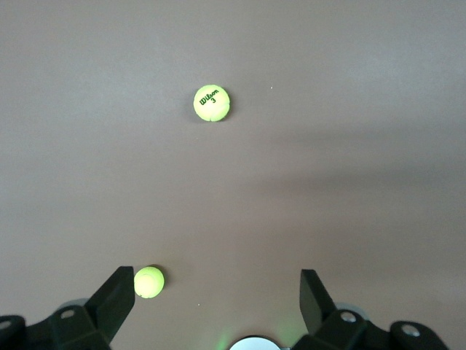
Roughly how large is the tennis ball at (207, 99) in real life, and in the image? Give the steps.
Real size: about 6.7 cm
Opposite edges: (198, 90), (224, 116)
Apparent size = sqrt((224 - 198)^2 + (116 - 90)^2) = 37 px
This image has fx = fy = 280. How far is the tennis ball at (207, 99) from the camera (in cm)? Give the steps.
Depth = focal length * real size / apparent size = 280 * 6.7 / 37 = 50.7 cm
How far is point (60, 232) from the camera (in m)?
0.647
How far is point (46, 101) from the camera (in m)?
0.578
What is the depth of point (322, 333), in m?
0.095
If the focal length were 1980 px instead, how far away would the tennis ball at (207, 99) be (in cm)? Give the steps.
Depth = focal length * real size / apparent size = 1980 * 6.7 / 37 = 358.5 cm
